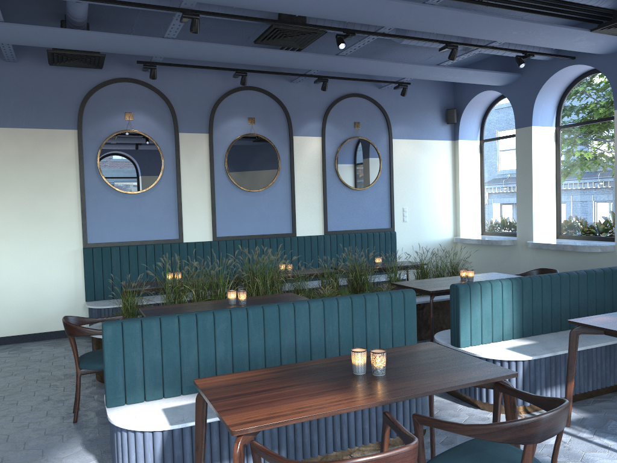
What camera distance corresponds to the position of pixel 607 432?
3637 mm

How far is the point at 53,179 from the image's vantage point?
22.4 feet

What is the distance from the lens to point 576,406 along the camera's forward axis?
13.5 feet

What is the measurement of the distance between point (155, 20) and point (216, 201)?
2496mm

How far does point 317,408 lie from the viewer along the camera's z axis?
7.30 ft

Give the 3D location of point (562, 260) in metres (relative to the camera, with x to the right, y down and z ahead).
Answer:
(3.54, 0.41, 7.45)

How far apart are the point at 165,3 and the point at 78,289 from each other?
3.81 metres

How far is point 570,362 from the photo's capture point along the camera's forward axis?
3.71m

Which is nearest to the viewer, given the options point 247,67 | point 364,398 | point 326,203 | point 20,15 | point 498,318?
point 364,398

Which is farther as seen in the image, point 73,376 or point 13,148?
point 13,148

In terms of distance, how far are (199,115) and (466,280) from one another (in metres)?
4.28

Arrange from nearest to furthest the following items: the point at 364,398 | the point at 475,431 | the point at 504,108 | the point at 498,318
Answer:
the point at 475,431 → the point at 364,398 → the point at 498,318 → the point at 504,108

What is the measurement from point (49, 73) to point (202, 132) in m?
2.05

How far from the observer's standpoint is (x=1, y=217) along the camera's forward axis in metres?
6.59

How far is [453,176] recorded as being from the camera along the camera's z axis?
30.9 ft

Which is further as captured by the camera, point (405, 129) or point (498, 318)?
point (405, 129)

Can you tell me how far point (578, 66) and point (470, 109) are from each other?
7.07ft

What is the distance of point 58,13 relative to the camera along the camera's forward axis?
242 inches

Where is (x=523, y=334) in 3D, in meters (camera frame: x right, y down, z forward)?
(1.79, 0.86, 4.46)

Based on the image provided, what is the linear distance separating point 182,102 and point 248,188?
153 cm

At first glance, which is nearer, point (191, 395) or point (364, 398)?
point (364, 398)

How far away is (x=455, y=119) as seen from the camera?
30.2 feet

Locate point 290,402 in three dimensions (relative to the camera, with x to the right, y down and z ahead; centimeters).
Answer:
(-8, 74, 230)
